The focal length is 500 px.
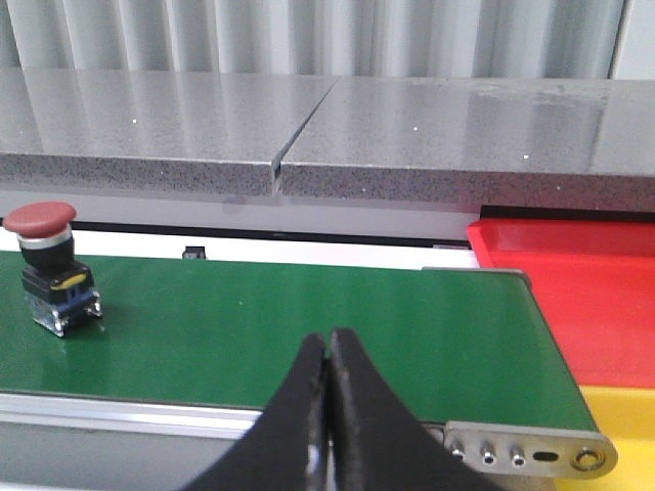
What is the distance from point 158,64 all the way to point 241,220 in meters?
0.728

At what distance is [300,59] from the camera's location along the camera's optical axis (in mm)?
1087

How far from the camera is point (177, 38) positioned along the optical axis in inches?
42.90

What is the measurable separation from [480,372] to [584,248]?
1.063 ft

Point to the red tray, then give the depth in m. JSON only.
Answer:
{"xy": [573, 287], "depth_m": 0.487}

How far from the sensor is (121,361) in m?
0.289

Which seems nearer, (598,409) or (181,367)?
(181,367)

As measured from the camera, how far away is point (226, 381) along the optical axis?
0.903 feet

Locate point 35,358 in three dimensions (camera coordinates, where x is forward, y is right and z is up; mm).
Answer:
(292, -166, -72)

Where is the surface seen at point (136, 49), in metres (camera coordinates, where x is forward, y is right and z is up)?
(1.120, -0.414, 0.406)

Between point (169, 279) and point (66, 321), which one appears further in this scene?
point (169, 279)

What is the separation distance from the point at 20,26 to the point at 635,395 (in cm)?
131.6

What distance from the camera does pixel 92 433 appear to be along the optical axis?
27.2 cm

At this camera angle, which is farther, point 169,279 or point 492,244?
point 492,244

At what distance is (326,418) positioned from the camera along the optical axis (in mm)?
92

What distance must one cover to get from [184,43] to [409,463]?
46.03 inches

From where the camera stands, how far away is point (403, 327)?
12.48 inches

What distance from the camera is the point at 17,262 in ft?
1.283
